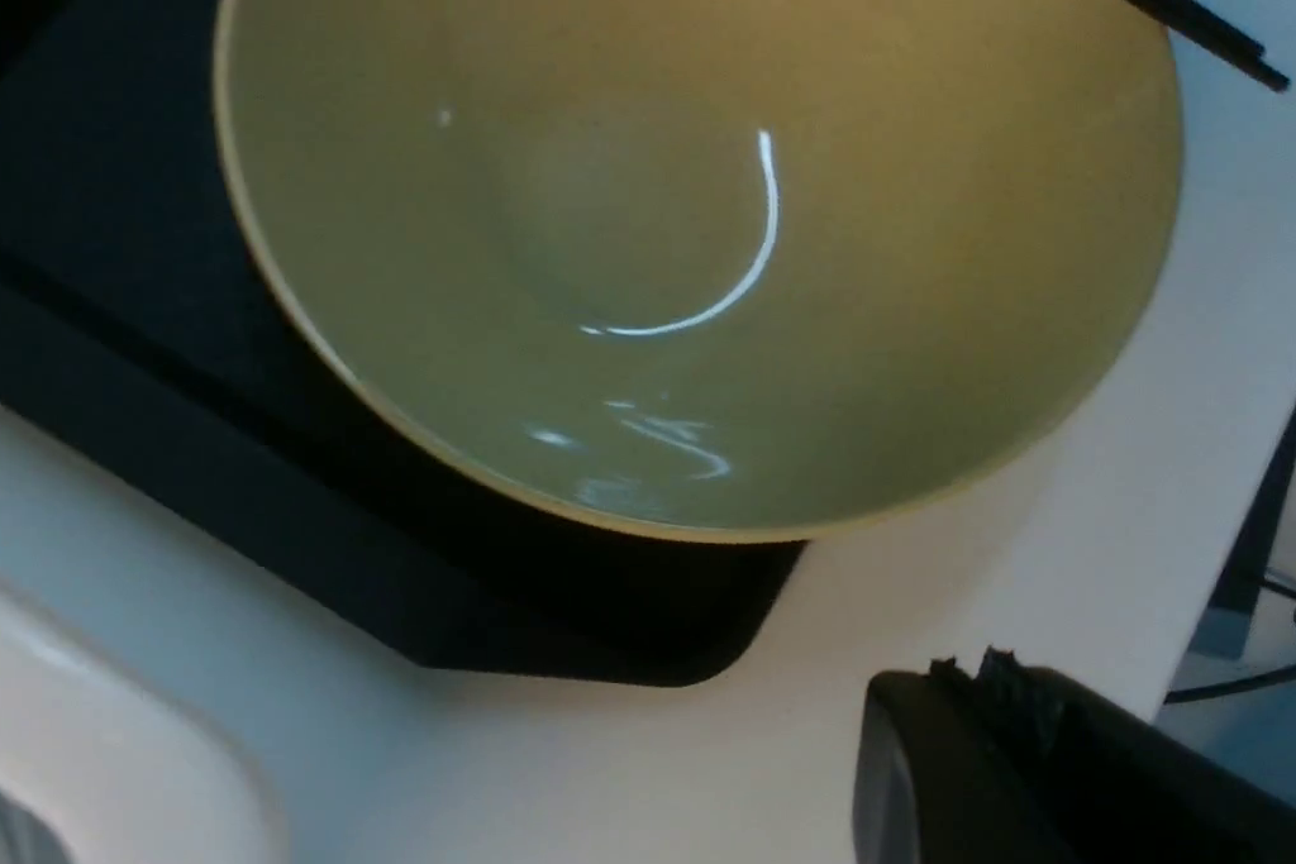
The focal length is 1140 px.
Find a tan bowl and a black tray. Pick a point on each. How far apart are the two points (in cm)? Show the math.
Tan bowl: pixel (715, 254), depth ≈ 32.4 cm
Black tray: pixel (1, 118), depth ≈ 31.8 cm
Difference across the image ≈ 20.2 cm
Depth difference = 32.4 - 31.8 = 0.6 cm
Total distance = sqrt(difference across the image^2 + depth difference^2) = sqrt(20.2^2 + 0.6^2) = 20.2 cm
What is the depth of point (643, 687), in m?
0.301
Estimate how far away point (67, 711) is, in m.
0.149
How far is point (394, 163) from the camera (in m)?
0.291
